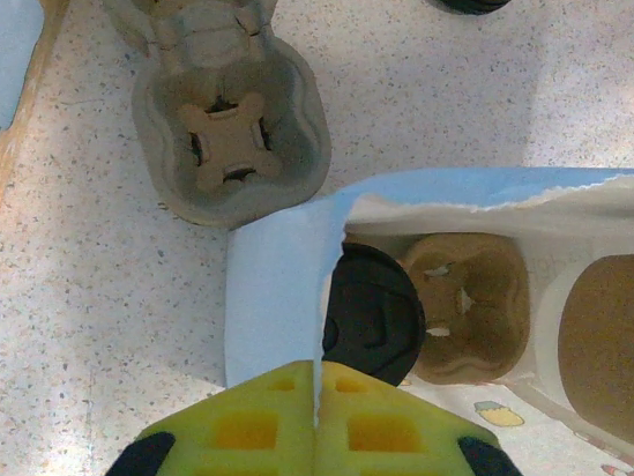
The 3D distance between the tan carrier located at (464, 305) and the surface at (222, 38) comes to 22.0cm.
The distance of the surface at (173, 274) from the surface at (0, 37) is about 19.2cm.
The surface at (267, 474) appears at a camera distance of 5.9cm.
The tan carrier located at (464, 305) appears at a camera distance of 29.4cm.
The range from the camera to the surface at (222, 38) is 24.8cm.
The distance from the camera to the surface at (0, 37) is 28.3cm.
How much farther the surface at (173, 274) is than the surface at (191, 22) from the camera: 7.0cm.
